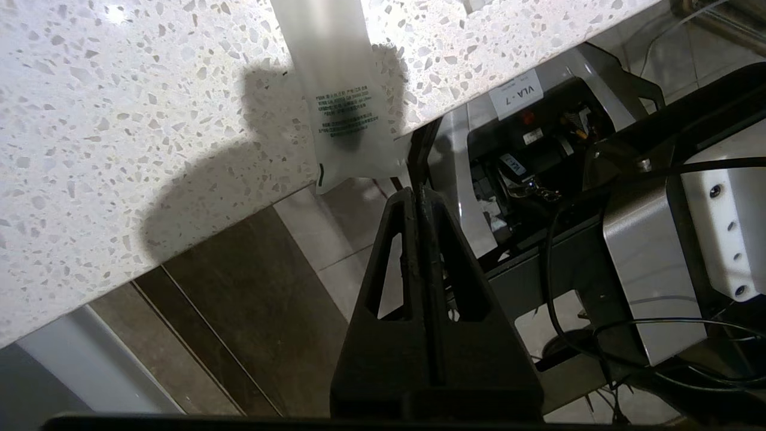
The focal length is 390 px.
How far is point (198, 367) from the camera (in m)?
0.504
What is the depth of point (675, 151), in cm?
30.1
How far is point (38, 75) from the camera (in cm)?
15.4
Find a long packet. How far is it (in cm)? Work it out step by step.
Pixel: (341, 102)
Endpoints: (305, 95), (380, 77)
Apparent size = √((380 − 305)² + (95 − 77)²) = 77 px
True size ≈ 3.2 cm
Distance from the camera = focal length × true size ÷ apparent size = 390 × 3.2 ÷ 77 = 16.2 cm
